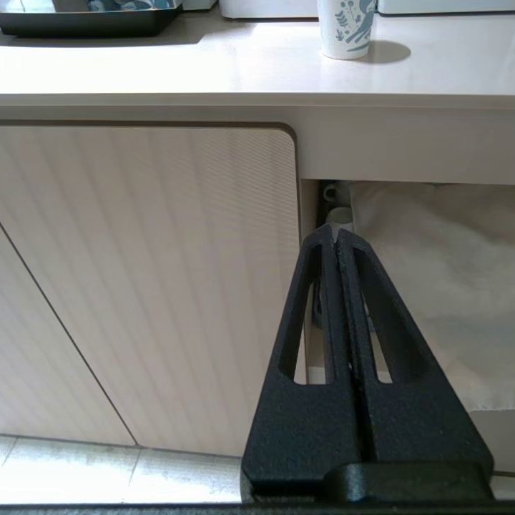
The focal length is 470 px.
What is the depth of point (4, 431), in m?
1.127
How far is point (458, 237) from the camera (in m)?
0.765
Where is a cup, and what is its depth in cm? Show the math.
Location: (337, 29)
Edges: (320, 29), (370, 29)
Size in the image = 370 - 320 = 50 px
Physical size ≈ 5.5 cm
Distance from the camera = focal length × physical size / size in the image = 470 × 5.5 / 50 = 51.7 cm
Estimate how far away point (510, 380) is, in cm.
77.7
